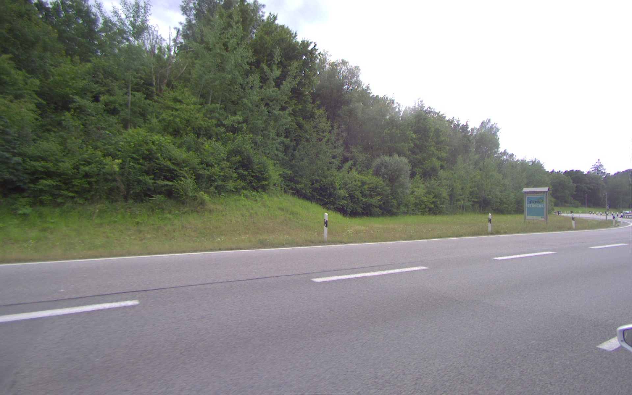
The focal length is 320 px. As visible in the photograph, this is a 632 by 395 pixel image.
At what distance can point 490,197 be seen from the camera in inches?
1970

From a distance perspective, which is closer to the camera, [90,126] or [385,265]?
[385,265]

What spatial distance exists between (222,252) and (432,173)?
4023 centimetres

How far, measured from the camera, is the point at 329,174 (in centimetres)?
2674

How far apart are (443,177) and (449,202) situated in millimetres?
3361

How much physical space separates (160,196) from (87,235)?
3.32m

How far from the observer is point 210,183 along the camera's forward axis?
1594 cm

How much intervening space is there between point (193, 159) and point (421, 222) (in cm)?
1655

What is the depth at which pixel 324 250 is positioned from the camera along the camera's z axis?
915 cm

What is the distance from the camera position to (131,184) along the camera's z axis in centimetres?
1347

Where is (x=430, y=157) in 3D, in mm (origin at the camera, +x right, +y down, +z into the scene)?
(15372, -5574, 44526)

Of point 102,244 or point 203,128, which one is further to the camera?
point 203,128

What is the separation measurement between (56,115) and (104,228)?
22.9 feet

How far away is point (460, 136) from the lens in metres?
59.0

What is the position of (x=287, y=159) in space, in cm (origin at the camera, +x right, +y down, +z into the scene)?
(-248, -314, 2622)

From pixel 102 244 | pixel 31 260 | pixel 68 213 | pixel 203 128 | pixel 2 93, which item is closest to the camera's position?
pixel 31 260

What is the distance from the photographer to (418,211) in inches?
1362

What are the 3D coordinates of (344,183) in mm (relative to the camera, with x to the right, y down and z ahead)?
(2251, -1420, 28384)

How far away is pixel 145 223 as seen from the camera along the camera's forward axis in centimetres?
1247

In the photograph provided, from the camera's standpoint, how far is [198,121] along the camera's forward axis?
57.3 ft

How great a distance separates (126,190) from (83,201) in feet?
4.92

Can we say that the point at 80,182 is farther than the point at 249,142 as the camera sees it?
No

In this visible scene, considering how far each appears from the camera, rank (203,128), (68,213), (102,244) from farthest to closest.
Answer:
(203,128)
(68,213)
(102,244)
